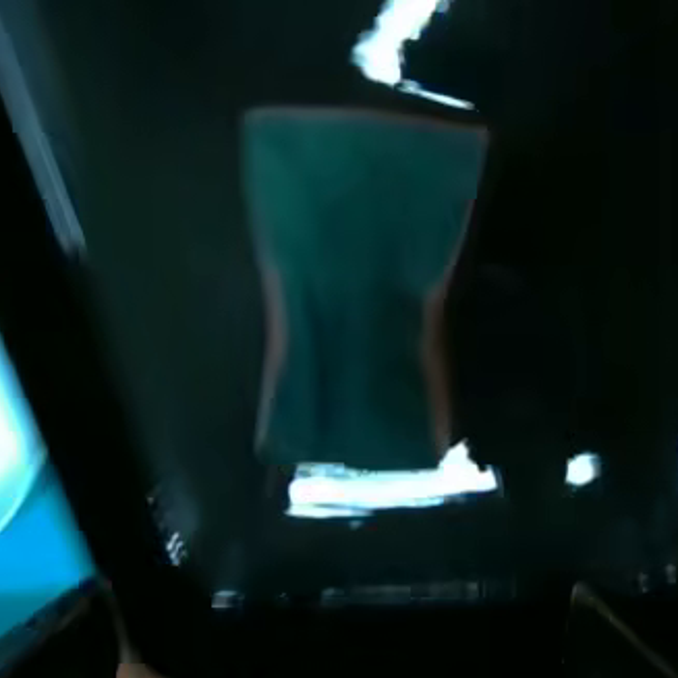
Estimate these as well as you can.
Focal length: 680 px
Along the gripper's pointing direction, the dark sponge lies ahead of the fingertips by 102 mm.
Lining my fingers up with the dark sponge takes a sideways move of 4 mm to the right.
